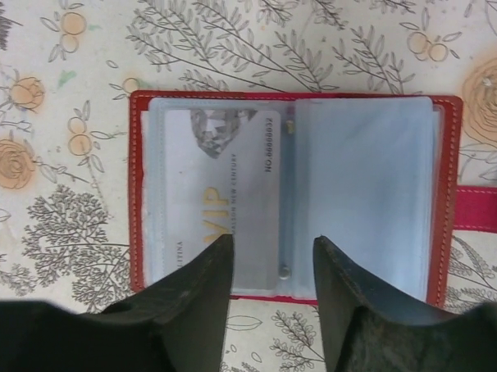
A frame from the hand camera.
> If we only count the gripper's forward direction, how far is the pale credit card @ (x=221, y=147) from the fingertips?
1.7in.
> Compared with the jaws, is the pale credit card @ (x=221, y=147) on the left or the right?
Left.
